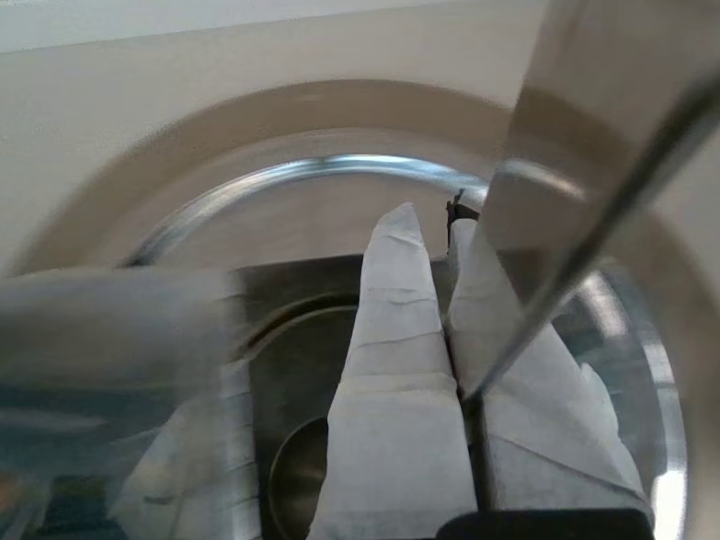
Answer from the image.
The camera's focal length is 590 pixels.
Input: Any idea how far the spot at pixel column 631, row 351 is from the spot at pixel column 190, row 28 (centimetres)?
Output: 24.3 centimetres.
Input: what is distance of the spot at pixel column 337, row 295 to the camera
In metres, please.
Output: 0.244 metres.
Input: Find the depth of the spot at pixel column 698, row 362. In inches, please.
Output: 9.5 inches.
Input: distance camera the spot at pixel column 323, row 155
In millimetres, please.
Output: 255 millimetres.
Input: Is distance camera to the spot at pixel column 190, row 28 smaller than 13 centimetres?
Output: No.
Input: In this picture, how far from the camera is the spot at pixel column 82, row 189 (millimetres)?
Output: 255 millimetres.
